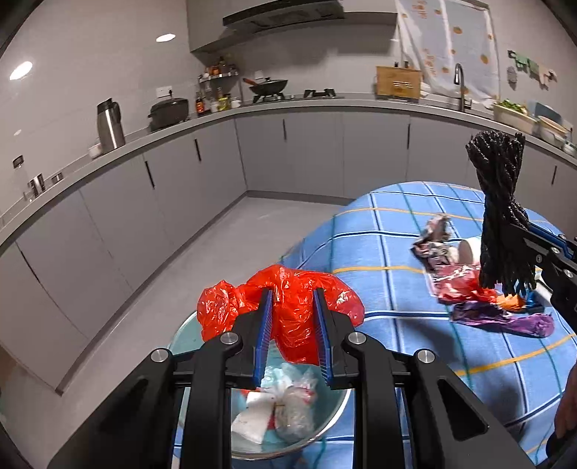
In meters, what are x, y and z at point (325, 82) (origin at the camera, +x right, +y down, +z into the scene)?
(0.316, -1.303, 1.648)

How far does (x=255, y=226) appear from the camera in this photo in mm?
1594

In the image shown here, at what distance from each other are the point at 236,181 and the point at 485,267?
5.891ft

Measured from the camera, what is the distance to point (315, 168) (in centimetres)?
158.8

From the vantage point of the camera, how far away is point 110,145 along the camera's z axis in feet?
2.601

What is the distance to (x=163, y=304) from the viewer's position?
3.479 feet

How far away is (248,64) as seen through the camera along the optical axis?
1.765 m

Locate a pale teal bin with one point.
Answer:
(328,418)

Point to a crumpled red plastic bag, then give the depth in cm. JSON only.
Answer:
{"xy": [291, 310], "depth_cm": 11.5}

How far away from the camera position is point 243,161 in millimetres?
1788

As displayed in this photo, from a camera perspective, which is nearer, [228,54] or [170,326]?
[170,326]

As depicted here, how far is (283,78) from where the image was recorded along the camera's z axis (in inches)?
68.75

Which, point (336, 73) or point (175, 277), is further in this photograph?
point (336, 73)

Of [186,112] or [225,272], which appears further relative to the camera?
[186,112]

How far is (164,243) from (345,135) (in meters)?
1.304

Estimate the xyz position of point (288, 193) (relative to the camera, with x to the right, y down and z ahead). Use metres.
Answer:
(0.001, -0.324, 1.803)

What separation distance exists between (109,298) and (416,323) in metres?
1.260

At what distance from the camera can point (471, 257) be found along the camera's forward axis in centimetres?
24.3

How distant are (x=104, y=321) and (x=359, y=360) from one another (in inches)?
51.18
